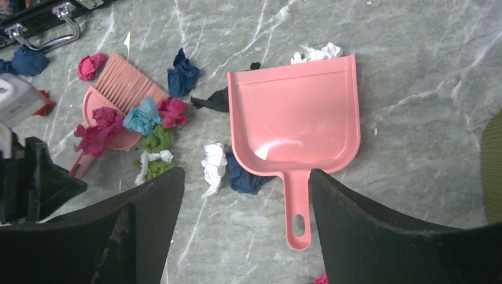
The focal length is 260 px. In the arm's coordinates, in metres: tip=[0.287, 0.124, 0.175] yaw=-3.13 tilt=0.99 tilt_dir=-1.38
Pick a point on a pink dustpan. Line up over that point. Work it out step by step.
Pink dustpan: pixel (295, 105)
Going straight down, the gripper lands at: (284, 170)
Offset right in the picture: about 0.011 m
Offset up in the picture: about 0.076 m
Picture right, in the arm's axes = (cos(yaw), sin(yaw)) = (cos(-3.13), sin(-3.13)) = (-1.000, -0.012)
Picture up, in the arm's axes = (-sin(yaw), cos(yaw)) = (0.012, -1.000)
Move = offset right * picture right + offset up * picture up = 0.011 * (-1.000, -0.012) + 0.076 * (0.012, -1.000) = (-0.010, -0.076) m
Goal = tip + move = (0.287, 0.124) + (-0.010, -0.076) = (0.277, 0.048) m
Length of the move = sqrt((-0.010)^2 + (-0.076)^2) = 0.077 m
Lined up before the move (within 0.02 m)? 0.077 >= 0.02, so no
